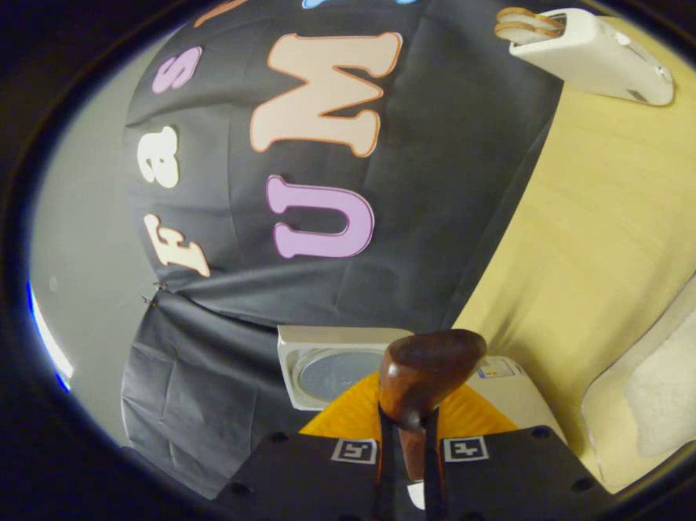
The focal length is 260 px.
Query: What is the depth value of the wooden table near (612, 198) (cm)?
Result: It's 18.7 cm away.
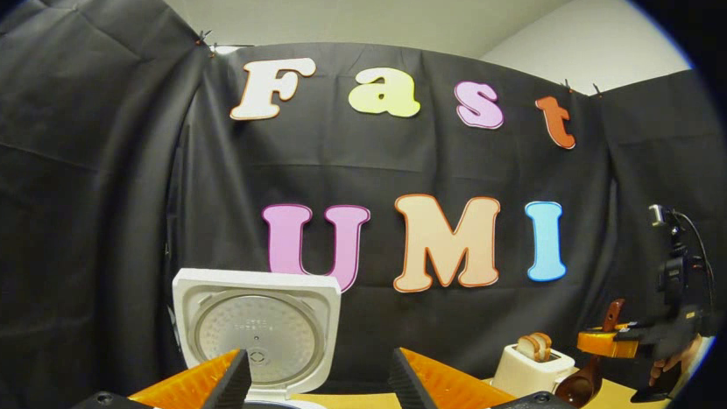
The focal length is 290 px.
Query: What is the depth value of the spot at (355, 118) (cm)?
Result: It's 90.5 cm away.
